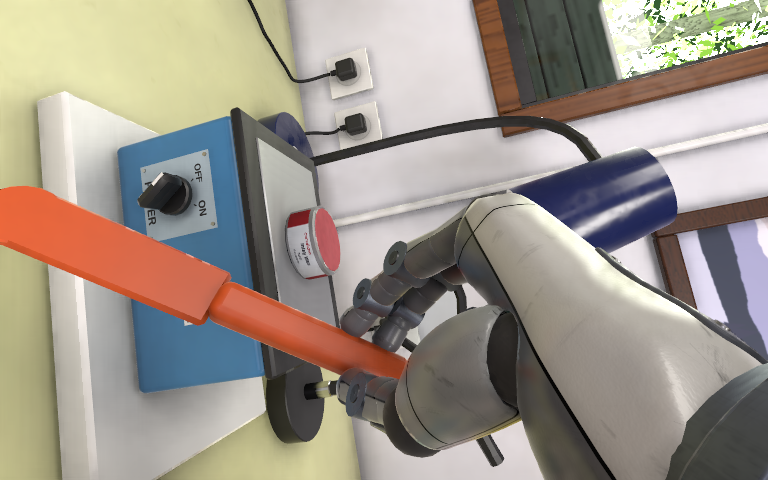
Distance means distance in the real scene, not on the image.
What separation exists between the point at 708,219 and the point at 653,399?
0.717 metres

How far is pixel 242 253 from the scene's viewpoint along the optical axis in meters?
0.275

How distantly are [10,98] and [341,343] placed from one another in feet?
0.897

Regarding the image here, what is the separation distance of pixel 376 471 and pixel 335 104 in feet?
2.209

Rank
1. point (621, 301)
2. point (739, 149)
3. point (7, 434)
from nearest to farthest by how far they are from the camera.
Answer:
point (621, 301) → point (7, 434) → point (739, 149)

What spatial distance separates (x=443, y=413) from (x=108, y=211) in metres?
0.288

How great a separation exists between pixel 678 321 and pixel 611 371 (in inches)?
0.65

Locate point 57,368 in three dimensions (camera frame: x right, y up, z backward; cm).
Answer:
(-20.2, -8.0, -25.7)

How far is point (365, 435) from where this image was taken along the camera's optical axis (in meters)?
0.728

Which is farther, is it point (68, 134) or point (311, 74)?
point (311, 74)

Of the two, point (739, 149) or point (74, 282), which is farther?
point (739, 149)

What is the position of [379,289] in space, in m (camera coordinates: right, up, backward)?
(-0.002, -0.021, -0.178)

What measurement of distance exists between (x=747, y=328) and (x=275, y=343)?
2.390 ft

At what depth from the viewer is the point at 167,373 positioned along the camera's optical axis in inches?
10.97

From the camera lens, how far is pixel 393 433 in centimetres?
12.2

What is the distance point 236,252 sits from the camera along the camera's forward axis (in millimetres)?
276

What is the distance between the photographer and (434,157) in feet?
2.450

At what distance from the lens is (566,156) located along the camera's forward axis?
69.6cm

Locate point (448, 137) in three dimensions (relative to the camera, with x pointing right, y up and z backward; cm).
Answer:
(11.6, 18.4, -74.4)

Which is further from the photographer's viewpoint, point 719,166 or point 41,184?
point 719,166

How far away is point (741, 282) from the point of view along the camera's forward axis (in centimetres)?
61.6

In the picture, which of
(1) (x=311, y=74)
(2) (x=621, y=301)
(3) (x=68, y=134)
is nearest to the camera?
(2) (x=621, y=301)

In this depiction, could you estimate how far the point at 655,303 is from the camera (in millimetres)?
79
